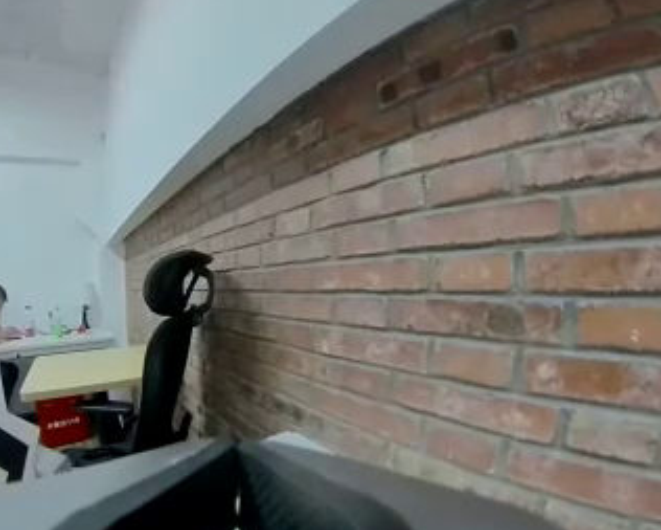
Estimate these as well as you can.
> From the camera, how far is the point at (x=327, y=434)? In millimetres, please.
Roughly 550 millimetres
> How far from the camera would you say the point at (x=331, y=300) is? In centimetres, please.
Roughly 56 centimetres
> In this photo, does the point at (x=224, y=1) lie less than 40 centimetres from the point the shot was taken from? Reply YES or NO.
NO
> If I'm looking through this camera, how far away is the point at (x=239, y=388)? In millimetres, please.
Roughly 769 millimetres
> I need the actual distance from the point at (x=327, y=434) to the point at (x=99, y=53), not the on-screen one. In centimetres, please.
Roughly 305 centimetres
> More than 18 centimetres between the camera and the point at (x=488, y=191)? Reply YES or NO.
YES
